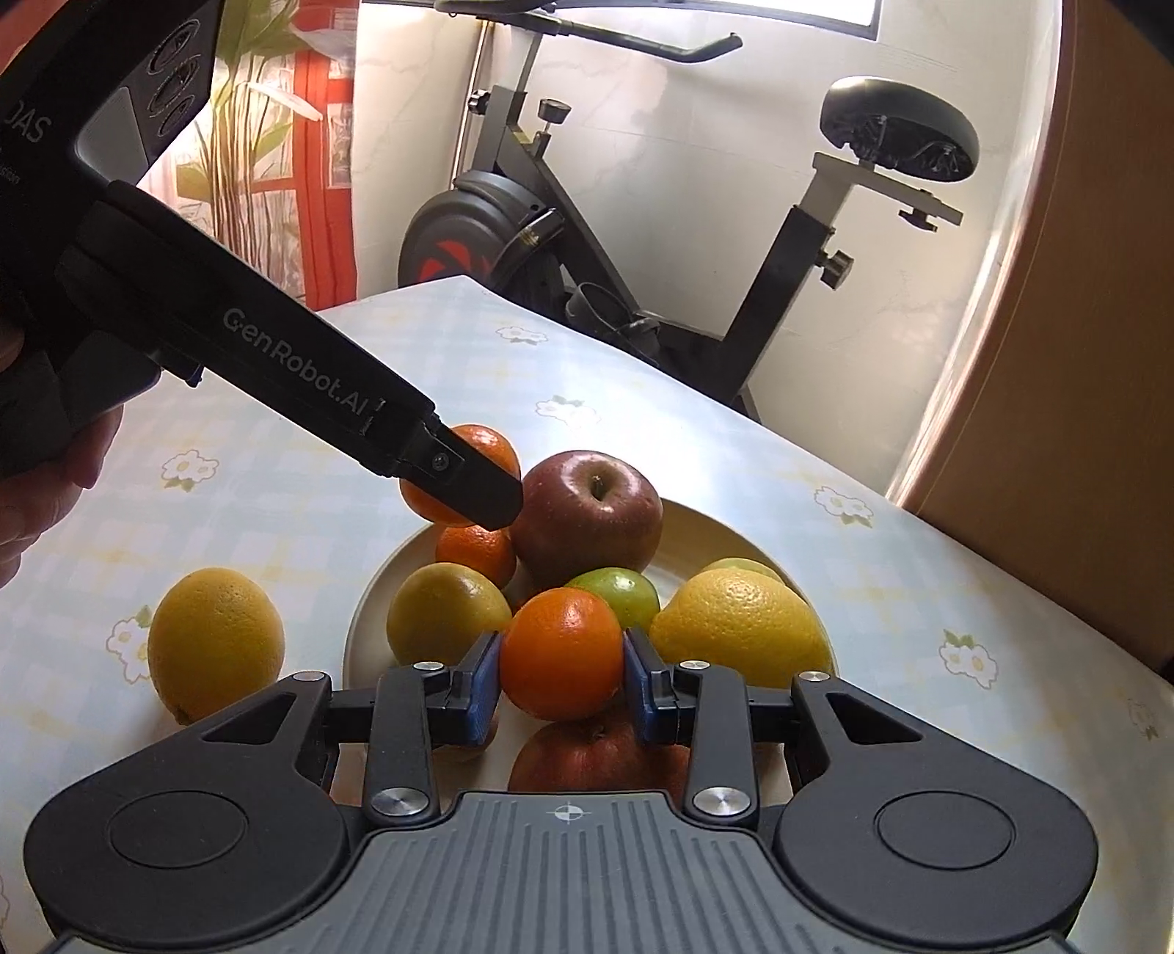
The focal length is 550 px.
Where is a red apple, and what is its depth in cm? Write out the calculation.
Location: (593, 511)
Edge pixels: (510, 528), (660, 500)
Apparent size = √((660 − 510)² + (528 − 500)²) = 153 px
Actual size ≈ 6.4 cm
Distance = focal length × actual size ÷ apparent size = 550 × 6.4 ÷ 153 = 23.0 cm
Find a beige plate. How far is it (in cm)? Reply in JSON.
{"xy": [695, 541], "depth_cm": 26.7}
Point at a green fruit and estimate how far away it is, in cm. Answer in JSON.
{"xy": [625, 591], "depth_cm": 19.6}
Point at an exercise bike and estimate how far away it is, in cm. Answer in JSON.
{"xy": [507, 227], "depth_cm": 88.5}
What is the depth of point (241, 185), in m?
0.58
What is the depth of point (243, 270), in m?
0.07
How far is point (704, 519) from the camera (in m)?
0.27
